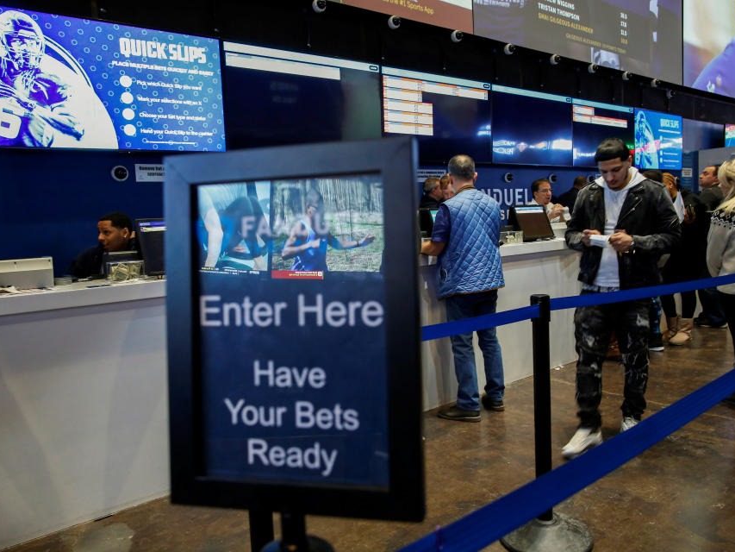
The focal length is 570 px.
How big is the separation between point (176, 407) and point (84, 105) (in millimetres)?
3518

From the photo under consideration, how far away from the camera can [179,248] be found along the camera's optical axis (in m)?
0.76

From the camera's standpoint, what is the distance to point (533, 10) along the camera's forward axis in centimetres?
594

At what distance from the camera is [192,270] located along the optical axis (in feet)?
2.50

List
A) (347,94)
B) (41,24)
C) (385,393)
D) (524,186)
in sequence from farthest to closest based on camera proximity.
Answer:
1. (524,186)
2. (347,94)
3. (41,24)
4. (385,393)

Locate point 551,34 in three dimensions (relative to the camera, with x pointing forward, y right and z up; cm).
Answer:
(615, 198, 261)

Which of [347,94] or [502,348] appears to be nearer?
[502,348]

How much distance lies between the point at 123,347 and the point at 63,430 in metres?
0.38

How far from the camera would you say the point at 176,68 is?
4017 mm

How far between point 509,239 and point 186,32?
2730 millimetres

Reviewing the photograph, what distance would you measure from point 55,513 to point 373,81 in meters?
4.04

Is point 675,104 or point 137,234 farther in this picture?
point 675,104

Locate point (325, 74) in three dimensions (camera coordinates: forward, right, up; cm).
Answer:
(475, -35, 166)

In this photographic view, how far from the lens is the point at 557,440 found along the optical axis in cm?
300

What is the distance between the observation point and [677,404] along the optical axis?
1.25 meters

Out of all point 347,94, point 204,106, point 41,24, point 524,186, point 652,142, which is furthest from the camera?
point 652,142

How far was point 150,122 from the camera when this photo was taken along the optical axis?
12.9 ft

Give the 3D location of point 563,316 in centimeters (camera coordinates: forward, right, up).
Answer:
(443, 152, -32)

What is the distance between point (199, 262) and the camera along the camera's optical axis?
77cm

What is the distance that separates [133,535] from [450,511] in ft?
4.06

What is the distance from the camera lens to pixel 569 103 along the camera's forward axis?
6824mm

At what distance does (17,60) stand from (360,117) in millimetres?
2508

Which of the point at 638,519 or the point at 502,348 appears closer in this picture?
the point at 638,519
